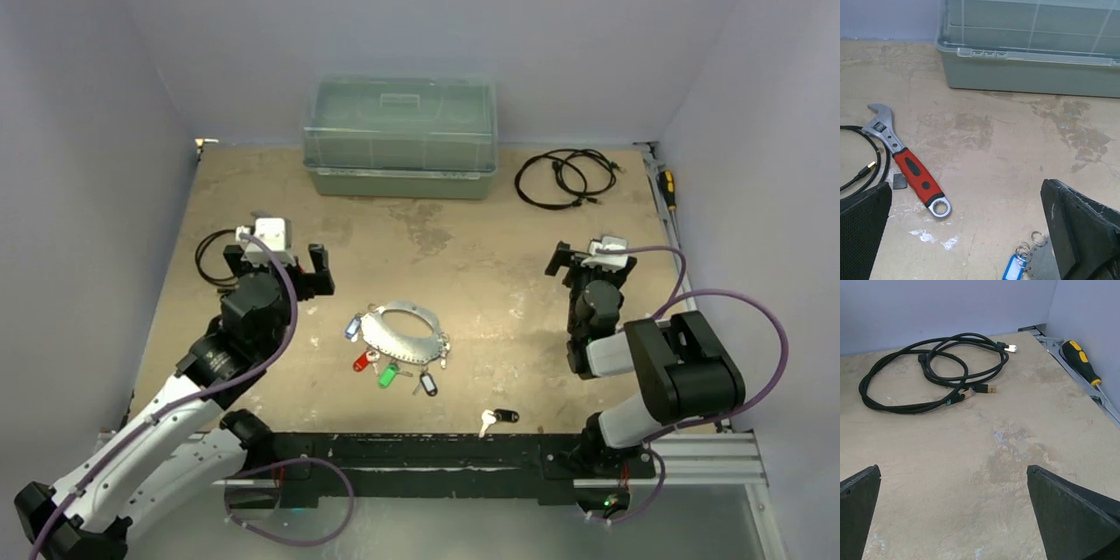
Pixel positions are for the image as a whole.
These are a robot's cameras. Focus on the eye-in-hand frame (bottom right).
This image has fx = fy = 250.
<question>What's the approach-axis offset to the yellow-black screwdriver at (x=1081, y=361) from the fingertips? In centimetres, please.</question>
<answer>29.3 cm.</answer>
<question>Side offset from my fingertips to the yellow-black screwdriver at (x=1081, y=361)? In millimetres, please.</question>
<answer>218 mm to the right.</answer>
